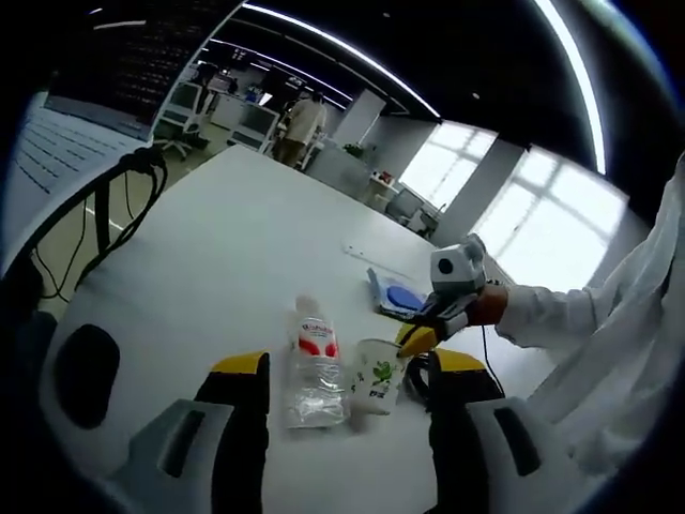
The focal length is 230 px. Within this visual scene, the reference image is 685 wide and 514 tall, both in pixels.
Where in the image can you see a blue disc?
(394, 297)

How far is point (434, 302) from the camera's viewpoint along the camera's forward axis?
30.4 centimetres

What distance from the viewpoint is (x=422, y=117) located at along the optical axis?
15.075 feet

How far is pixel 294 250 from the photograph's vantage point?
0.450 meters

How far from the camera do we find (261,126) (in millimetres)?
2069

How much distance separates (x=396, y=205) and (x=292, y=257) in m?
3.075

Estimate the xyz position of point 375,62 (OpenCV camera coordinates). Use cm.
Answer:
(45.7, -342.8, 292.2)

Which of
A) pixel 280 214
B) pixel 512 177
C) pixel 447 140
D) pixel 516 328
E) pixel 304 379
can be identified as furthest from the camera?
pixel 447 140

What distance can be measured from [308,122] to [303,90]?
86.3cm

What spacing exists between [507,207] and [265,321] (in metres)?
3.180

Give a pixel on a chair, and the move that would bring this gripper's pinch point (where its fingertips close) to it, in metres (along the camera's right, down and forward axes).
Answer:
[182, 108], offset (-1.831, -1.651, 1.431)

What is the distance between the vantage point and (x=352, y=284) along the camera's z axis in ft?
1.559

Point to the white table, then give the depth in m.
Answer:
(236,257), 0.330 m

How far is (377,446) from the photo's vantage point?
0.194 m

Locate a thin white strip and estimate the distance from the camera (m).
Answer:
(369,255), 0.660 m

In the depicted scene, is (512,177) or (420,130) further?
(420,130)

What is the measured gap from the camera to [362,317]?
397 millimetres

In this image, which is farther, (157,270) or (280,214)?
(280,214)

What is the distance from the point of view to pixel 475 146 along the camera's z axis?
3.134 meters

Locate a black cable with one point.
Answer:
(417, 380)

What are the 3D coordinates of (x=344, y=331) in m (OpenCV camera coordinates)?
(-0.009, 0.121, 0.341)

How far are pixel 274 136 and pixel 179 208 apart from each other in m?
2.722

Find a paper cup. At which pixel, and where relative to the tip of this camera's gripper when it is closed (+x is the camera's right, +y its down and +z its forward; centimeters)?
(377, 377), offset (3.3, 8.5, 9.8)
